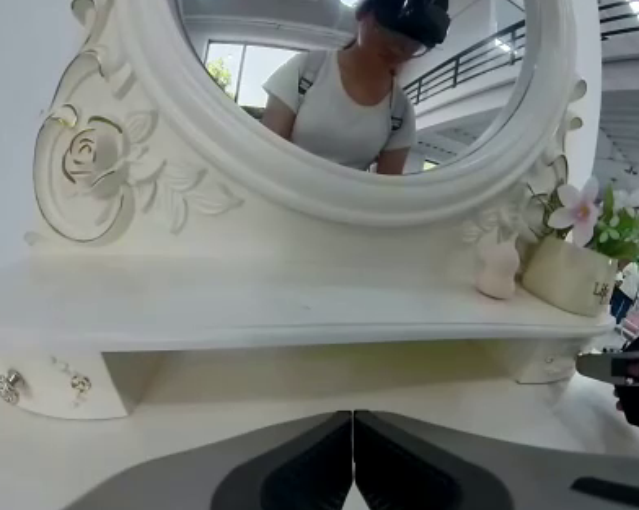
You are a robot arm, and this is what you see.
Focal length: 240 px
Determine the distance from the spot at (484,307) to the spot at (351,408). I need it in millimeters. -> Roughly 150 mm.
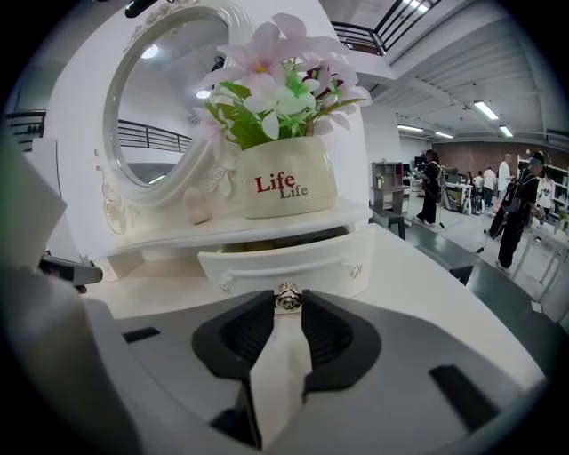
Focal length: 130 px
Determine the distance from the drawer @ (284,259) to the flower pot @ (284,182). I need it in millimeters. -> Roughly 70 mm.
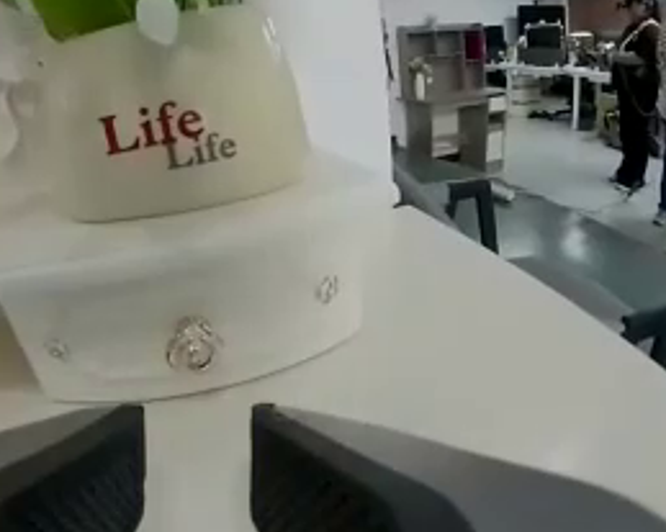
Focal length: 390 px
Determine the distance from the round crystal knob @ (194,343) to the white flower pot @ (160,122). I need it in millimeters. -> Roughly 92 mm.
